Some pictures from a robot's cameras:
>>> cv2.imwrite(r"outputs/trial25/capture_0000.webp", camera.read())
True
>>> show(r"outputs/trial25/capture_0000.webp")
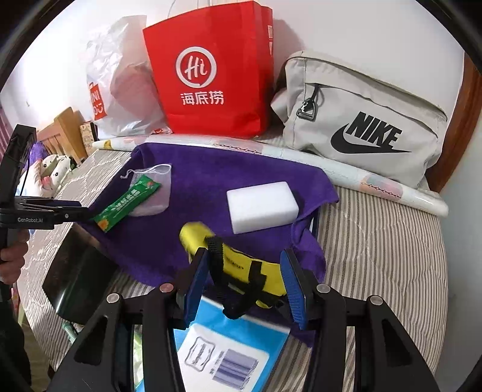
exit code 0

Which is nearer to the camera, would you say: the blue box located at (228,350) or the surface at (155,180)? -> the blue box located at (228,350)
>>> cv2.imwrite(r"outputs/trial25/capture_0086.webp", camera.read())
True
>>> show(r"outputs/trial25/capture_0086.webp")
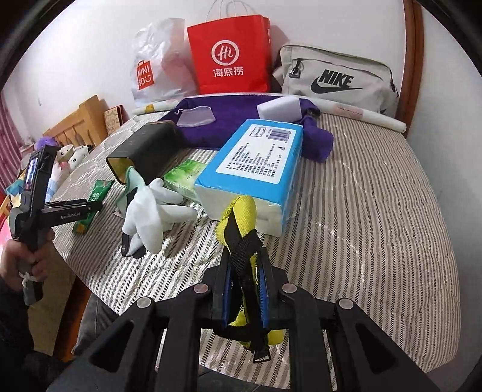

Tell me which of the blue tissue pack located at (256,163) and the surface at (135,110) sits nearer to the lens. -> the blue tissue pack located at (256,163)
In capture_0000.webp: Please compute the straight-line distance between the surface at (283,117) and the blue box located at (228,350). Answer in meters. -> around 0.345m
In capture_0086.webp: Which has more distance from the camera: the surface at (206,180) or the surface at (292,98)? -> the surface at (292,98)
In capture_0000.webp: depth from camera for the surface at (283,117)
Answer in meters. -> around 0.307m
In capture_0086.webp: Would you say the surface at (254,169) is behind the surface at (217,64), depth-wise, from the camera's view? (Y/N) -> N
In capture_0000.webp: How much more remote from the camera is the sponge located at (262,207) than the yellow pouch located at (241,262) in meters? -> around 0.061m
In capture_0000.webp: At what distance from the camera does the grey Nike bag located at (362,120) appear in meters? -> around 0.219m
